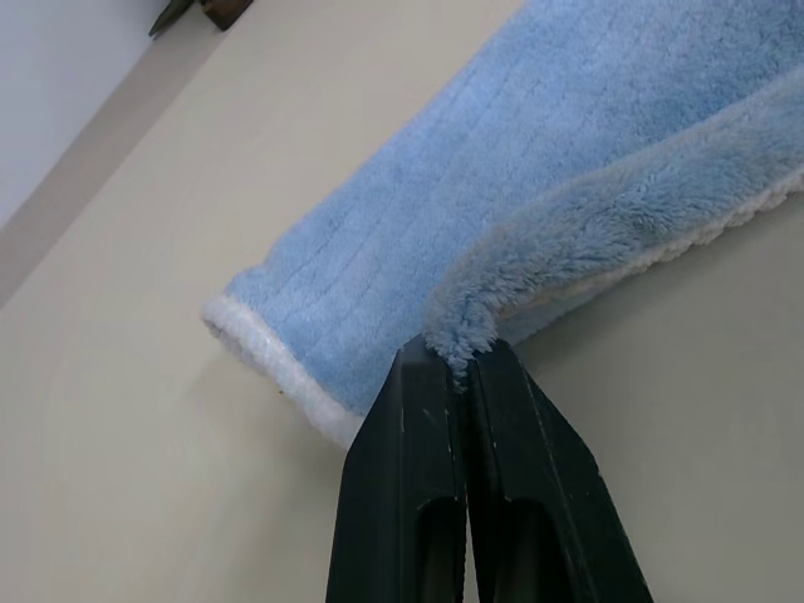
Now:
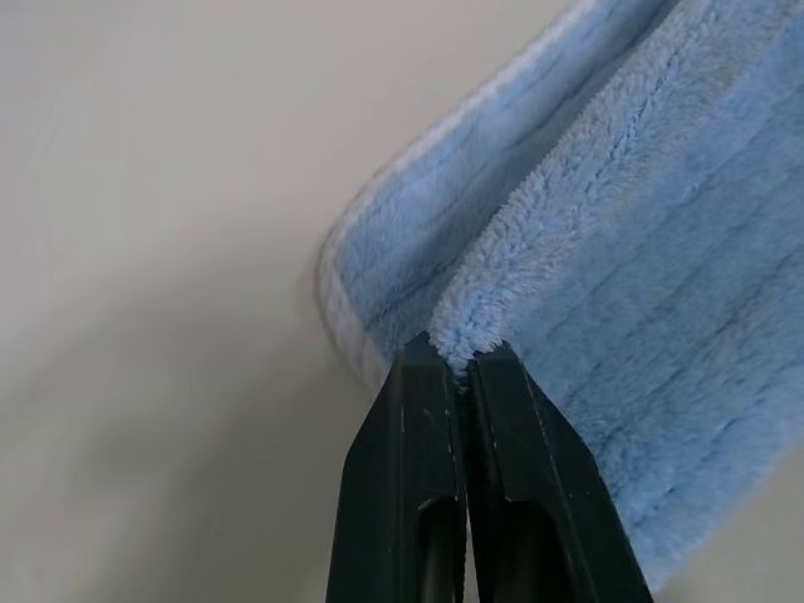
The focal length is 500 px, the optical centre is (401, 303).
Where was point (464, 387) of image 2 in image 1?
on the gripper
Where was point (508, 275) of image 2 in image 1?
moved
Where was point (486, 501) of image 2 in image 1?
on the gripper
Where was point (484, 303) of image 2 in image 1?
moved
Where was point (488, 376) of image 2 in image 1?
on the gripper
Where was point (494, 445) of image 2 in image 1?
on the gripper
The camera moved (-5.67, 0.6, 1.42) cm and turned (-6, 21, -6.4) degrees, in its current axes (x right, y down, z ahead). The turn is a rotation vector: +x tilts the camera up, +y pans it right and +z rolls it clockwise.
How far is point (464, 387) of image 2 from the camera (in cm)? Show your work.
Match in image 1: it moves with the camera, so can't triangulate
Estimated depth ≈ 8.0 cm
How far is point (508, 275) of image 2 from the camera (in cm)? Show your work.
Match in image 1: it moved, so can't triangulate
Estimated depth ≈ 9.1 cm
